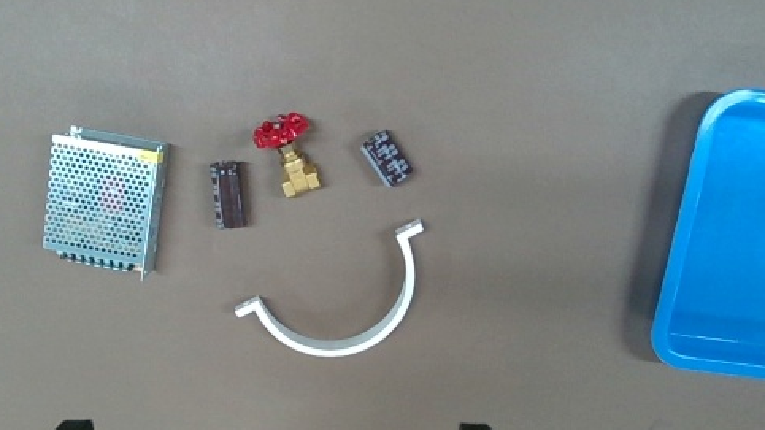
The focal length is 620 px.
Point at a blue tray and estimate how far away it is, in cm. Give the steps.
Position in the image: (738, 303)
Edge pixels: (734, 92), (734, 373)
Size in pixels = 373 − 92 = 281 px
Physical size ≈ 26.3 cm
Distance from the camera = focal length × physical size / size in pixels = 620 × 26.3 / 281 = 58.0 cm
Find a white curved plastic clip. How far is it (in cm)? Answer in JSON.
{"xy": [326, 348], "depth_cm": 61.3}
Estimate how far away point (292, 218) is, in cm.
60.4
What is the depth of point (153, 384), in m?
0.647
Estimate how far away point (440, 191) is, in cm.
59.2
